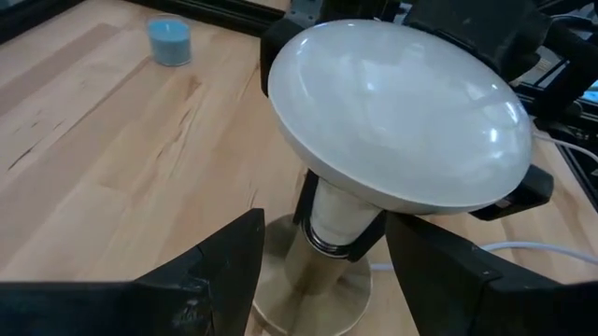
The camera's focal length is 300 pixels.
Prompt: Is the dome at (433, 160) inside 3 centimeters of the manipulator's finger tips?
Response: No

